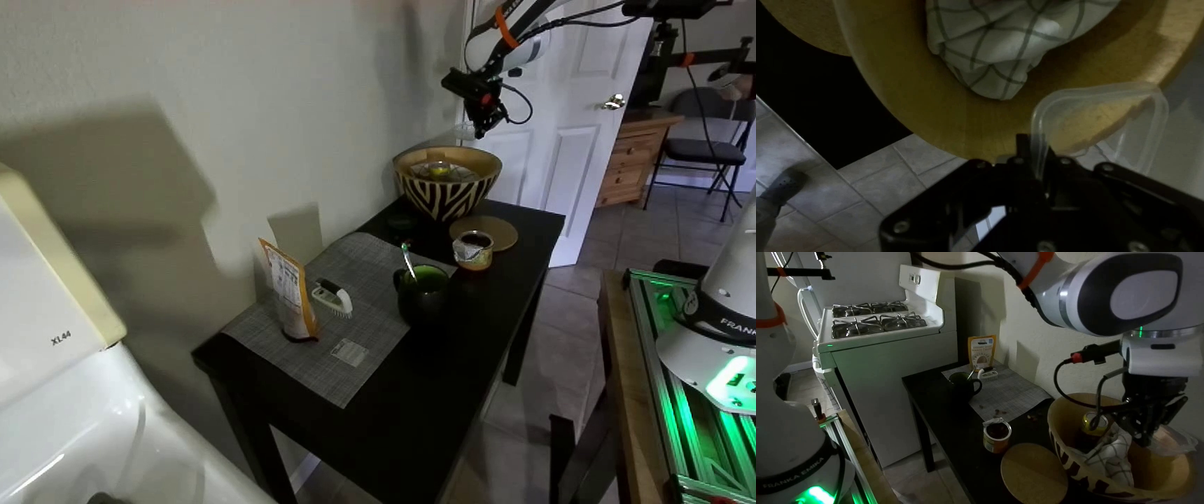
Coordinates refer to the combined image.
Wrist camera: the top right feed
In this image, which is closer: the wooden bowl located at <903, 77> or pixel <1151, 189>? pixel <1151, 189>
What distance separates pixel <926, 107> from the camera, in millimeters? 227
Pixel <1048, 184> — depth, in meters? 0.142
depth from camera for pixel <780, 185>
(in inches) 50.0
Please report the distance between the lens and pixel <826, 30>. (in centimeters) 30.4
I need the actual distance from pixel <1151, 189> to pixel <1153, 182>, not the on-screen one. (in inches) 0.3
